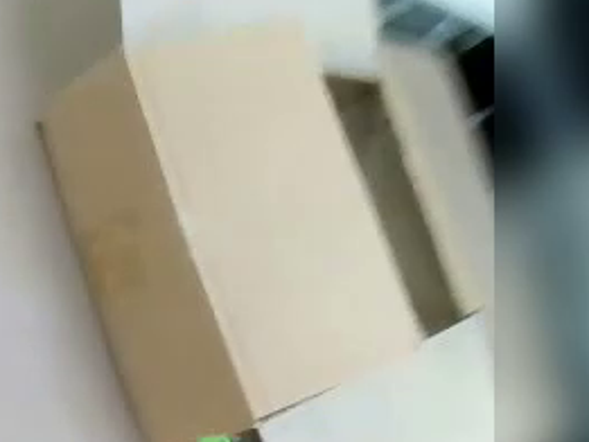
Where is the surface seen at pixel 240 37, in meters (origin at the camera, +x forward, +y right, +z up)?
(0.573, -0.040, 0.130)

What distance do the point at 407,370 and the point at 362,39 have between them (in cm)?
31.4

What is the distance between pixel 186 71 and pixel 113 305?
16.0 cm

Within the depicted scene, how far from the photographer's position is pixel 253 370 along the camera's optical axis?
1.585 feet

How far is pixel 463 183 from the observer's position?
1083 millimetres

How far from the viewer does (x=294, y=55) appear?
607 mm

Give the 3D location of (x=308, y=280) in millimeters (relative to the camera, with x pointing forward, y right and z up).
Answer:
(549, 9, -40)

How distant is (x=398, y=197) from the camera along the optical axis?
0.714m

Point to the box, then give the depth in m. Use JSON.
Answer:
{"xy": [258, 231], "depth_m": 0.531}

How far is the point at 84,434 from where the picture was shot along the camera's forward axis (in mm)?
494

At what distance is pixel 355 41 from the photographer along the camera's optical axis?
74.2 centimetres

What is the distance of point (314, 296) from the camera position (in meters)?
0.550

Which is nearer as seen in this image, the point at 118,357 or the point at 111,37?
the point at 118,357

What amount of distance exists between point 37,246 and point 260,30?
22.4 centimetres

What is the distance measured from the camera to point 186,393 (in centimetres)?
50.1

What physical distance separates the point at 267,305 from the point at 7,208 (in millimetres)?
180

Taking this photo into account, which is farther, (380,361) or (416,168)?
(416,168)
